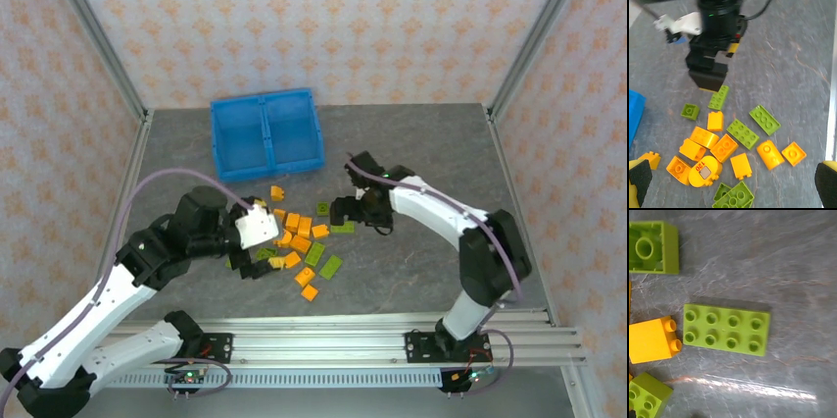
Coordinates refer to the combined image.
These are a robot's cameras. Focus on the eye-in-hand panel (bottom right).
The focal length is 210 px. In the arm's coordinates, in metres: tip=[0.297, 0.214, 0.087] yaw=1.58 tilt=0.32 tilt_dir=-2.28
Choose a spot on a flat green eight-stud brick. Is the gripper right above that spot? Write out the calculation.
Flat green eight-stud brick: pixel (727, 329)
Where the gripper would land: (763, 360)
Gap right in the image ≈ -0.026 m
Gap up in the image ≈ 0.025 m
Image right, in the arm's axes = (cos(yaw), sin(yaw)) = (cos(1.58), sin(1.58)) = (-0.009, 1.000)
Image up, in the arm's axes = (-sin(yaw), cos(yaw)) = (-1.000, -0.009)
Move = gap right × image right + gap up × image up = -0.026 × (-0.009, 1.000) + 0.025 × (-1.000, -0.009) = (-0.025, -0.026) m
New position = tip + move = (0.297, 0.214) + (-0.025, -0.026) = (0.272, 0.188) m
Length of the move = √((-0.025)² + (-0.026)²) = 0.036 m
Lined up (within 0.02 m)? 0.036 ≥ 0.02, so no
